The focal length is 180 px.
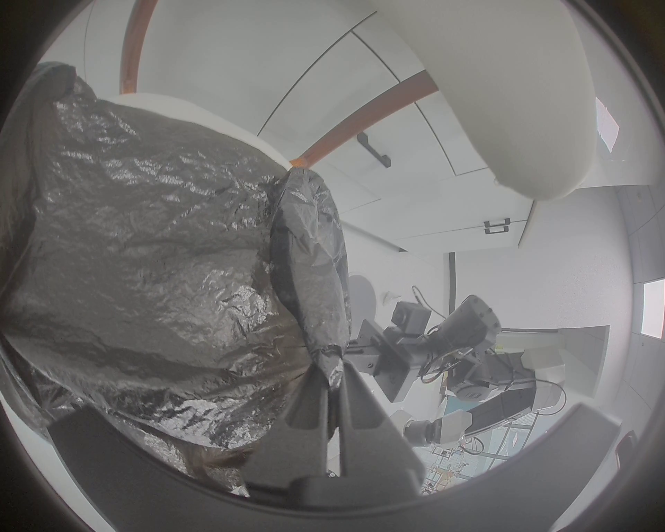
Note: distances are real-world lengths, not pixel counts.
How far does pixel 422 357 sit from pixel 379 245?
0.955 metres

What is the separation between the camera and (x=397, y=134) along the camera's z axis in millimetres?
266

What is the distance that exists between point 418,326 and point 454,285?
105.54 inches

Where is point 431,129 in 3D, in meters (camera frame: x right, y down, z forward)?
(0.174, -0.238, 0.239)

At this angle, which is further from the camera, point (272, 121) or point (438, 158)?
point (438, 158)

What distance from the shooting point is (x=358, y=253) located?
93.1cm

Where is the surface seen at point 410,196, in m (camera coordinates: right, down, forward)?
(0.228, -0.200, 0.469)

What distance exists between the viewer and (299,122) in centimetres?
25.7

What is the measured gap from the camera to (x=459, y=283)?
2206mm

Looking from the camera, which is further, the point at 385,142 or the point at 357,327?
the point at 357,327

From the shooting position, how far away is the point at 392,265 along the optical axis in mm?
1172

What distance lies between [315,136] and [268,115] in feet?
0.306

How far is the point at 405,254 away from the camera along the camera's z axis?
1.319 m

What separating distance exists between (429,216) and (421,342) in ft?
1.748

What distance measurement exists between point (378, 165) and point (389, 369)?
1.265ft

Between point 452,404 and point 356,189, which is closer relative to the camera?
point 356,189

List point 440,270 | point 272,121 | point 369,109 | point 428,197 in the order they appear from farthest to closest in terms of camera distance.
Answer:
1. point 440,270
2. point 428,197
3. point 272,121
4. point 369,109

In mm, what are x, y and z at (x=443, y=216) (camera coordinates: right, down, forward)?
(400, -176, 562)

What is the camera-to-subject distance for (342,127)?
19.5 cm

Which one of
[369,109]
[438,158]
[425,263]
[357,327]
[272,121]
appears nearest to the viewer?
[369,109]

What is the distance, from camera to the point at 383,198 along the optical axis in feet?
1.654

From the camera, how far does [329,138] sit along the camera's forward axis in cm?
21.4

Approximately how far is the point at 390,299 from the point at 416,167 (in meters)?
0.805
